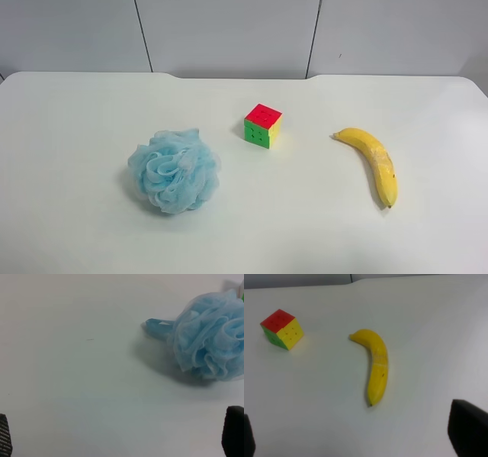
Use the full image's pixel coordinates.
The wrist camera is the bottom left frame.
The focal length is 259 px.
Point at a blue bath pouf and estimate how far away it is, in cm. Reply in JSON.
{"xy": [210, 336], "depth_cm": 34.0}
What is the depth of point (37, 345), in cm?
44.2
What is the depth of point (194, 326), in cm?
35.1
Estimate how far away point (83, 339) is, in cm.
45.5
